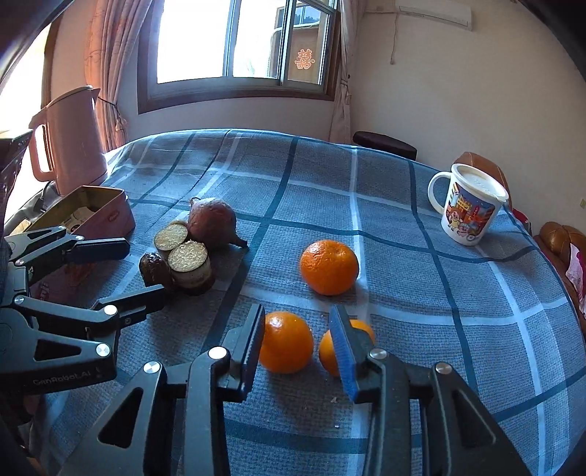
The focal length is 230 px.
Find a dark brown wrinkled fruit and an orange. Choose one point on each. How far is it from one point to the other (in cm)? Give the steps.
Dark brown wrinkled fruit: at (212, 219), depth: about 17.8 cm
Orange: at (328, 265), depth: about 16.5 cm
Offset in the image plane: about 10.1 cm
Depth offset = 17.8 - 16.5 = 1.3 cm
Distance = sqrt(offset in the image plane^2 + depth offset^2) = sqrt(10.1^2 + 1.3^2) = 10.2 cm
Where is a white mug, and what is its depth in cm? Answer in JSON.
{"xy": [475, 199], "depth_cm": 21.6}
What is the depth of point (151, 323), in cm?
14.0
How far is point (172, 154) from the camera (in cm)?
35.3
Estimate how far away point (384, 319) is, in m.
0.16
